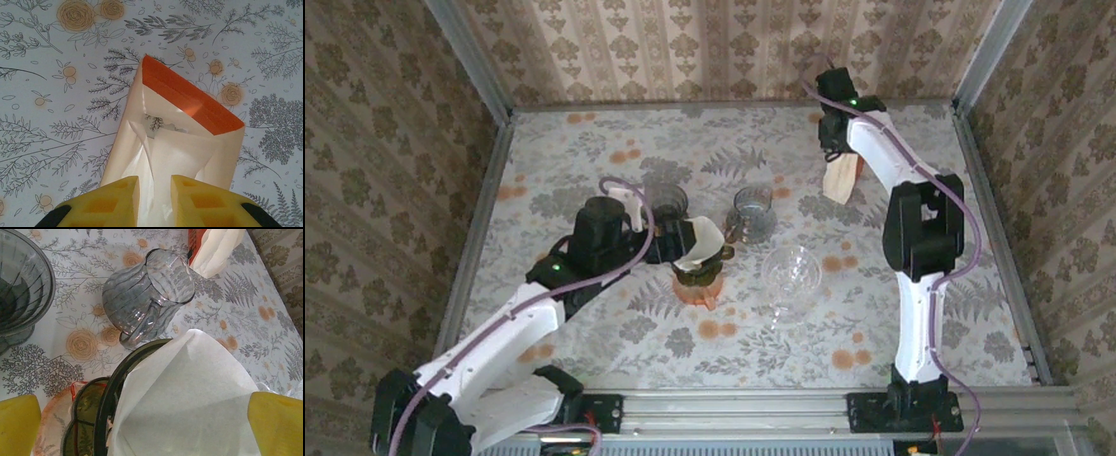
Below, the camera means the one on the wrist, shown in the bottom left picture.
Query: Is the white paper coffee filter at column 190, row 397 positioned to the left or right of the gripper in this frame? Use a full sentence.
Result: To line up with the white paper coffee filter at column 190, row 397, the gripper must shift right.
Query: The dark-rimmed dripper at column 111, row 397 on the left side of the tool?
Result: Yes
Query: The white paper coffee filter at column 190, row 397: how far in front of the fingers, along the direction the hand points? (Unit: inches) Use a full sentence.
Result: Along the tool axis, the white paper coffee filter at column 190, row 397 sits beyond the tool tip by 2 inches.
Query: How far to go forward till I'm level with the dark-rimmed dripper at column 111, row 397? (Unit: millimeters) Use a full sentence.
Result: Counting only the direction the gripper points, the dark-rimmed dripper at column 111, row 397 is ahead of the jaw tips by 10 millimeters.
